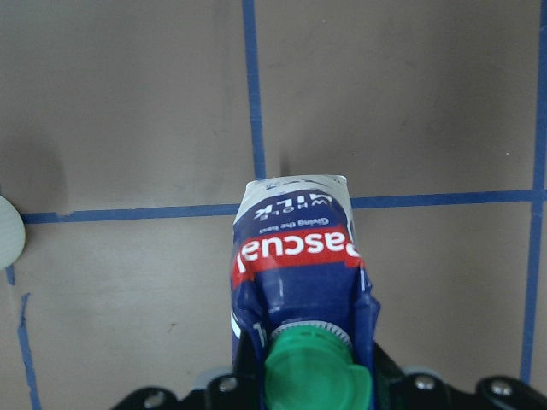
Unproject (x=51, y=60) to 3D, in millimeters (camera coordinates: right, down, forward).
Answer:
(-191, -124, 339)

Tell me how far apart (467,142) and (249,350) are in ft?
0.935

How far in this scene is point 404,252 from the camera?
357 mm

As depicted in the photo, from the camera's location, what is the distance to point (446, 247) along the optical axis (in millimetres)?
354

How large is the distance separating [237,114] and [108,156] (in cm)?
12.0

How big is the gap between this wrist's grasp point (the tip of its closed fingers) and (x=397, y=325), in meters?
0.240

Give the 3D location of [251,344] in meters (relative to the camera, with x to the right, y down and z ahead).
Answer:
(-0.008, 0.047, 0.135)

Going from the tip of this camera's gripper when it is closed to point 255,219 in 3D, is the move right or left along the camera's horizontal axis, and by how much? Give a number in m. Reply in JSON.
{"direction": "left", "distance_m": 0.020}

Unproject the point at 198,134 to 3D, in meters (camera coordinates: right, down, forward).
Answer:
(-0.066, -0.061, 0.345)

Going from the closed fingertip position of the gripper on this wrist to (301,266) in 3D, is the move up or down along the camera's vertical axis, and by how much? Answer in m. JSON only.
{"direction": "up", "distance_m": 0.036}

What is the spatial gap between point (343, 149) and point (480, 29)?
0.474 ft

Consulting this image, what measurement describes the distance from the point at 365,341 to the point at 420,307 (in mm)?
258

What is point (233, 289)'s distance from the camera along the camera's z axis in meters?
0.143

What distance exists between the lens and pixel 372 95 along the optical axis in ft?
1.092

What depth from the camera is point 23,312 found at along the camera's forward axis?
0.386 meters

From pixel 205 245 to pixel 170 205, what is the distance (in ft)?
0.158

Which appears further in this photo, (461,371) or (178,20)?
(461,371)

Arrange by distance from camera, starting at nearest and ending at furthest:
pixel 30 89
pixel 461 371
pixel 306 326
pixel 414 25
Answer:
pixel 306 326, pixel 414 25, pixel 30 89, pixel 461 371

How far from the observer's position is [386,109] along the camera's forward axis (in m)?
0.335

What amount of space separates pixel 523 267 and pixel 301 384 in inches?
12.32

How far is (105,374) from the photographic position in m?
0.395

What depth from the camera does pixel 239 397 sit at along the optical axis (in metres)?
0.110

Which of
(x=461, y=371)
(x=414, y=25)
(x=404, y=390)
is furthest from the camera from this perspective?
(x=461, y=371)

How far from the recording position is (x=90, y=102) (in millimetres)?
344

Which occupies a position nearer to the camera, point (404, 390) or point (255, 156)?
point (404, 390)

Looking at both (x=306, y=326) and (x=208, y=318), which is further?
(x=208, y=318)

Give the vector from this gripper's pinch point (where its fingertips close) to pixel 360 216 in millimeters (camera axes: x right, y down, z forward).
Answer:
(64, -47, 193)
